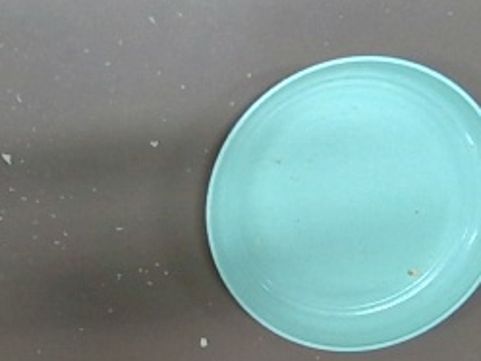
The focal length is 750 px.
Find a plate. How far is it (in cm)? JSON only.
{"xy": [358, 197], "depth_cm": 50.3}
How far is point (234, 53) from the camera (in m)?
0.484
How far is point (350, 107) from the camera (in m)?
0.486
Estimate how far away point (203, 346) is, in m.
0.533
